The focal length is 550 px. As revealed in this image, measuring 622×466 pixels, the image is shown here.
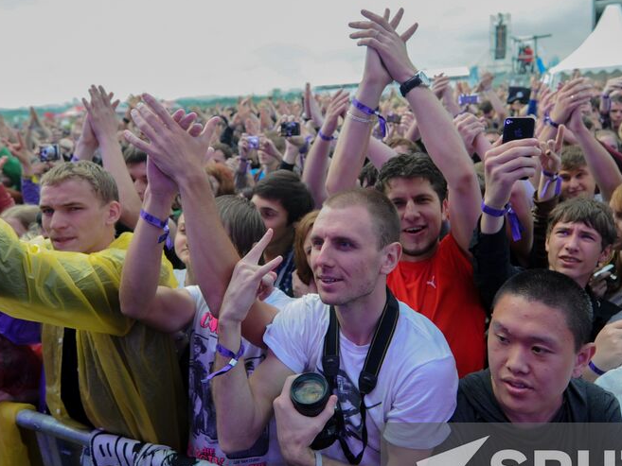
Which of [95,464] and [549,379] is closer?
[549,379]

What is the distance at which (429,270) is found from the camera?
2.65 metres

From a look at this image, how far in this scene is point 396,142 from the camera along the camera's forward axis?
4.90m

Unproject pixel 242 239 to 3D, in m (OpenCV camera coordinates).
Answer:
(-0.33, 0.02, 2.73)

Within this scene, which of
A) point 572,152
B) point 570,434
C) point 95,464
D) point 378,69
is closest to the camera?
point 570,434

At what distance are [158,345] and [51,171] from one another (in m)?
1.04

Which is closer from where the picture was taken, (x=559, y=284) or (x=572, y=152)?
(x=559, y=284)

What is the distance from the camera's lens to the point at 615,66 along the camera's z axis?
21586mm

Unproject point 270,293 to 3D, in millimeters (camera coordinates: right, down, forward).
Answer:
(-173, 260, 2458)

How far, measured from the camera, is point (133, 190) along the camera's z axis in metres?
3.30

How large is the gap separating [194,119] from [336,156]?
3.99 feet

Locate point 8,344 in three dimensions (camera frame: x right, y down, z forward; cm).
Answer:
(-134, 49, 254)

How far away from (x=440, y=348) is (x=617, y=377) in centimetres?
69

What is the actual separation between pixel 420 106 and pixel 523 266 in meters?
1.06

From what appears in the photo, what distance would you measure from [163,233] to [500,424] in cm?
131

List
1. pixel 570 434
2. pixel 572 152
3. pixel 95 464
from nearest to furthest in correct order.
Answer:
pixel 570 434, pixel 95 464, pixel 572 152

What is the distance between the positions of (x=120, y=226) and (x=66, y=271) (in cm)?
186

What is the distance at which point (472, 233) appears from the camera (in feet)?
8.39

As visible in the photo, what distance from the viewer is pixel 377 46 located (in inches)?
107

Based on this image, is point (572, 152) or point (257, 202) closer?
point (257, 202)

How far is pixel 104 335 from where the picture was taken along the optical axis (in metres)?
2.19

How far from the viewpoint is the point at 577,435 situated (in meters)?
1.70

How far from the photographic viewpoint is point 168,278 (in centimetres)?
239
